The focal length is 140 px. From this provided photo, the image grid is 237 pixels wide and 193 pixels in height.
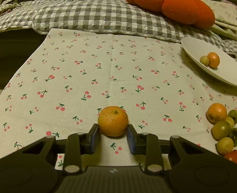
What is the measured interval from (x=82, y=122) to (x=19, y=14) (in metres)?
0.49

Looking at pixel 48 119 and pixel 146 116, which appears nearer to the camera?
pixel 48 119

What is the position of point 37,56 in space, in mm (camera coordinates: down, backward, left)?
(-85, -260, 174)

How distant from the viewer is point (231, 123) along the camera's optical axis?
16.9 centimetres

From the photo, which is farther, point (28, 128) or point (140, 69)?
point (140, 69)

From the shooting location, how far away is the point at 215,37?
1.390 ft

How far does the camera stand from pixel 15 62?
420 mm

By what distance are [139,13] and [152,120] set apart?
34.8cm

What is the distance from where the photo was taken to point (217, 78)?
0.23 meters

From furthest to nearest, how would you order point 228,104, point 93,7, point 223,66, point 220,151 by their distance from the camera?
1. point 93,7
2. point 223,66
3. point 228,104
4. point 220,151

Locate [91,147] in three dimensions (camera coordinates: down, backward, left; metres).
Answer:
(0.038, -0.100, 0.020)

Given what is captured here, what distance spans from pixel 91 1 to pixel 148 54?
34.9 cm

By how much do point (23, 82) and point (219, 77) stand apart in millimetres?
367

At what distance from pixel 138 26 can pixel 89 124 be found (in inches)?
12.41

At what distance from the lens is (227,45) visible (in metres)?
0.42

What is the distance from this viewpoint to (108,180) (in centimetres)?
5.3

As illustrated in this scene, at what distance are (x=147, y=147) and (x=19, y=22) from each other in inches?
19.85

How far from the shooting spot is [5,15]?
39.8 centimetres

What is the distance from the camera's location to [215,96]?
24.0 centimetres

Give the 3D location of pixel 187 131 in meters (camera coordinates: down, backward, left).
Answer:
(0.050, -0.177, -0.097)

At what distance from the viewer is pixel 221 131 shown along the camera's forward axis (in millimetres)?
158

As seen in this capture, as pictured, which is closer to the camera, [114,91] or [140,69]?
[114,91]

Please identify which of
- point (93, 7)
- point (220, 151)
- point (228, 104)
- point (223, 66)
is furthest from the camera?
point (93, 7)
